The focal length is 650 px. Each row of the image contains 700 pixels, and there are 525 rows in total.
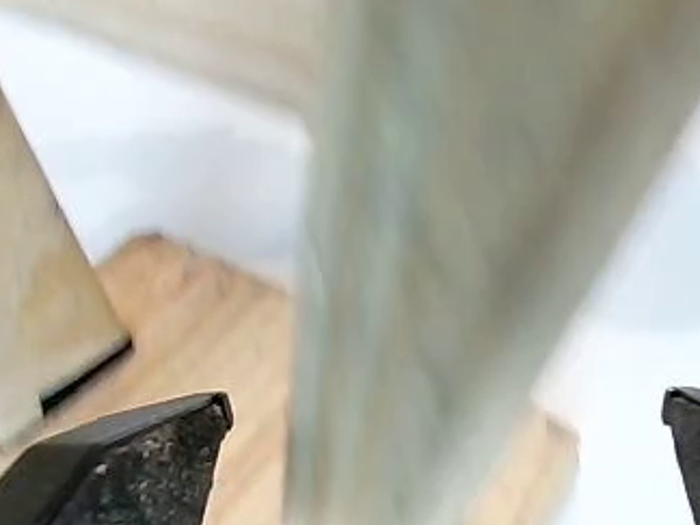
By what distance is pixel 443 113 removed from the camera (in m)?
0.053

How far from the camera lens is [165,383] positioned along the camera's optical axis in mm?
190

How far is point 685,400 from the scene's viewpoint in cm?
8.6

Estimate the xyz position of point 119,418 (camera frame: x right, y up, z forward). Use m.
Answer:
(-0.030, -0.020, 0.086)

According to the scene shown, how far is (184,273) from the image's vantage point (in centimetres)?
21.9

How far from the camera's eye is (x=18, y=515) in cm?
6.3

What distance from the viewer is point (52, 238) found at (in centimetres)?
16.9

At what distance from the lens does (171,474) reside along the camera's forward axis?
84mm

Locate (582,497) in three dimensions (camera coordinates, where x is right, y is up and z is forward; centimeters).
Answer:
(5.7, -5.7, 14.9)

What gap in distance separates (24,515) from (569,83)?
62 mm

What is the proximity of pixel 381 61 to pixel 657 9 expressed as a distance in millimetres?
20

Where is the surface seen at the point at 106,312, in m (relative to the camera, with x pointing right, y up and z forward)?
(-0.067, -0.015, 0.191)

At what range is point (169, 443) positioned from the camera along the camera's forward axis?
0.276 feet

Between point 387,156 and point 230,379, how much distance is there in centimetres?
14.2

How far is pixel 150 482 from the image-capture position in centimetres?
7.9
